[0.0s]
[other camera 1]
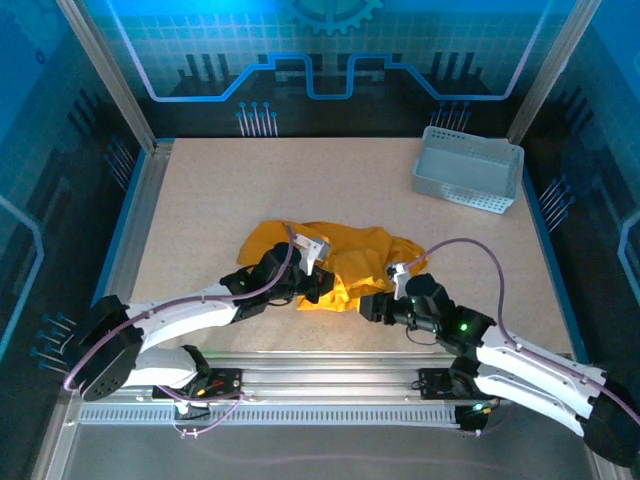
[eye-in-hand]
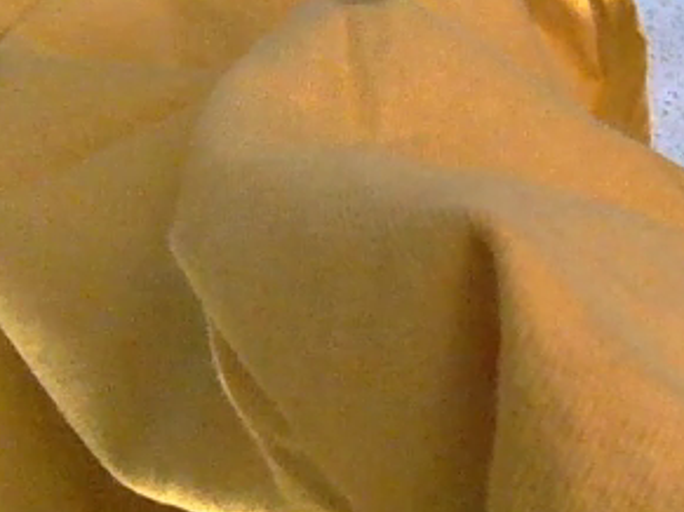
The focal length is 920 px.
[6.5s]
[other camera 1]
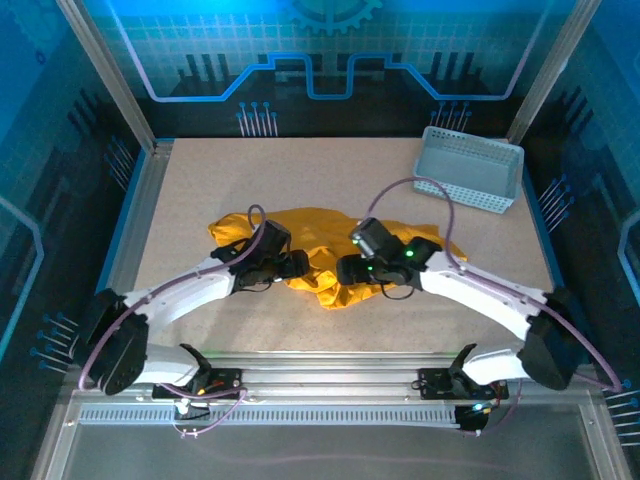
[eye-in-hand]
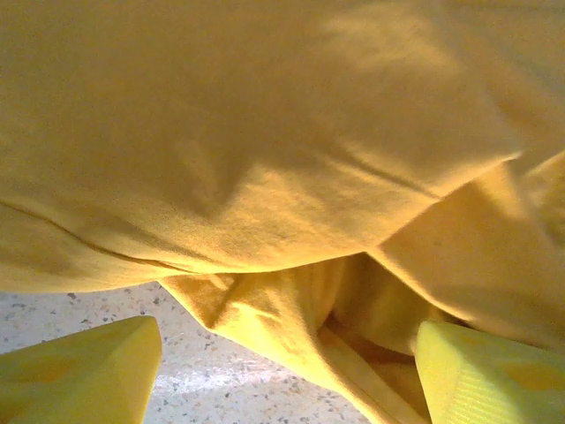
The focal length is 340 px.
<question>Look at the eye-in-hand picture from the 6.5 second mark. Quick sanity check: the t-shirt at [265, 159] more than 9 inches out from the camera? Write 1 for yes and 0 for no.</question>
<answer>0</answer>
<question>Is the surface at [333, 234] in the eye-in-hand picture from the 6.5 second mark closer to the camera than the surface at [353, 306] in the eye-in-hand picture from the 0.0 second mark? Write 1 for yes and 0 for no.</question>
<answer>0</answer>
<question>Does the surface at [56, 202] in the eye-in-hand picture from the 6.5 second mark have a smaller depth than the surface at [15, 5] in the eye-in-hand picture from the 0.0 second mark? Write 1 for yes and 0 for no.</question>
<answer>1</answer>
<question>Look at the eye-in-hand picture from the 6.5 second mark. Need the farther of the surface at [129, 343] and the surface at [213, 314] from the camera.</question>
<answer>surface at [213, 314]</answer>
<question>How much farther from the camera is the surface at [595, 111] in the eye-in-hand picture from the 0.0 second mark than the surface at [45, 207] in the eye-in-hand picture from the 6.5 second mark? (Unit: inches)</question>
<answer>8.5</answer>
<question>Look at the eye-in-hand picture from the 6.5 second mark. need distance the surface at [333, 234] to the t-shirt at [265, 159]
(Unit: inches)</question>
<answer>1.3</answer>
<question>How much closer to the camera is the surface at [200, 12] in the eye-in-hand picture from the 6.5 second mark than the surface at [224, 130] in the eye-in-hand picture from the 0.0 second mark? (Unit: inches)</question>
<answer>1.1</answer>
